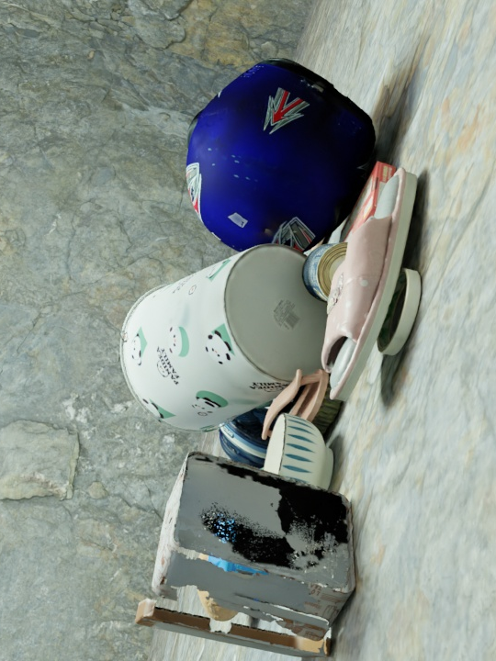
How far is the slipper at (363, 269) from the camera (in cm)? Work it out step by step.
Opposite edges: (398, 168), (332, 399)
Actual size across the view ≈ 24.5 cm
Apparent size = √((398 − 332)² + (399 − 168)²) = 240 px
Focal length ≈ 840 px
Distance from the camera = focal length × actual size ÷ apparent size = 840 × 24.5 ÷ 240 = 85.8 cm
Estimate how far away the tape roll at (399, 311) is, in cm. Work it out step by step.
Opposite edges: (416, 270), (387, 355)
Actual size across the view ≈ 8.8 cm
Apparent size = √((416 − 387)² + (355 − 270)²) = 90 px
Distance from the camera = focal length × actual size ÷ apparent size = 840 × 8.8 ÷ 90 = 82.1 cm
